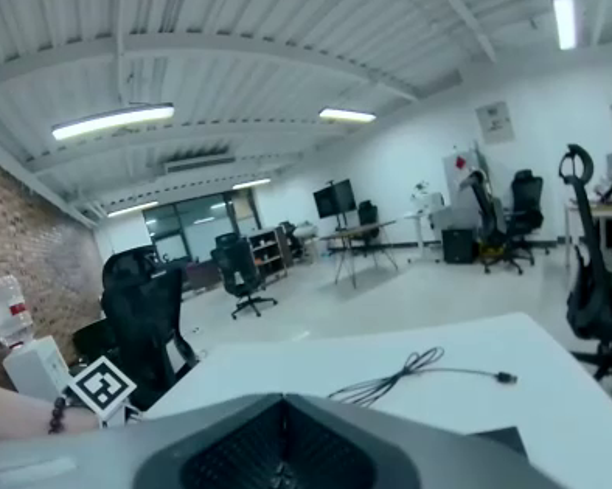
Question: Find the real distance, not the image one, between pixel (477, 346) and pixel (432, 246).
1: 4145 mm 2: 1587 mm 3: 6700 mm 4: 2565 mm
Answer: 1

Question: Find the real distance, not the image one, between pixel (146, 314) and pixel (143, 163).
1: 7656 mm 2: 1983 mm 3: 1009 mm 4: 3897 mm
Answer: 4

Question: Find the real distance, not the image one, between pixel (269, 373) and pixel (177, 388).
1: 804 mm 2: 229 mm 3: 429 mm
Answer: 2

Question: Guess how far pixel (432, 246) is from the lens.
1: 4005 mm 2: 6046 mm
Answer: 1

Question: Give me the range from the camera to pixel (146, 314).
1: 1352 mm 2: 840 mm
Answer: 2

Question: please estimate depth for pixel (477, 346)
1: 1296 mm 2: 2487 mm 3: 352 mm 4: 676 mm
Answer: 3

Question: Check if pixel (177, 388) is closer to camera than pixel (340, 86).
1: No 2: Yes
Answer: 2

